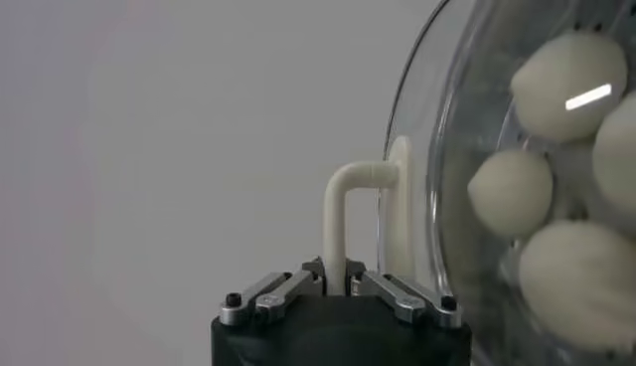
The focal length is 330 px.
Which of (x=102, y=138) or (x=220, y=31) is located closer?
(x=102, y=138)

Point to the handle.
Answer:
(339,213)

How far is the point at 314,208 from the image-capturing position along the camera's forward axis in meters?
0.537

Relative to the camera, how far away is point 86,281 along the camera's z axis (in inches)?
19.45

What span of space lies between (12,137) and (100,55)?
204 millimetres

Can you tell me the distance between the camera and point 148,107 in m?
0.577

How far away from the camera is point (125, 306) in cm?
48.6

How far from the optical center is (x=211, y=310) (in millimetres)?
491

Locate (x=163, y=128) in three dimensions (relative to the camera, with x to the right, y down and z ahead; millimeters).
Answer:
(-269, -103, 567)

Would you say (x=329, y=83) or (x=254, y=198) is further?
(x=329, y=83)

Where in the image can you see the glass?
[437, 150]

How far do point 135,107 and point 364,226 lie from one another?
449 millimetres

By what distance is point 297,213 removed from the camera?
53.3cm

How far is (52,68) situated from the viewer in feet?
1.928

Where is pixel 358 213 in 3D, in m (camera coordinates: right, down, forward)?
(0.067, 0.041, 0.548)

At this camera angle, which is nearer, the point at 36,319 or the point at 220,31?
the point at 36,319

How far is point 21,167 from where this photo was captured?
1.767 feet

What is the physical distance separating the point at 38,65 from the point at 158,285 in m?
0.464

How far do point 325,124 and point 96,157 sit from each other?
1.290 feet
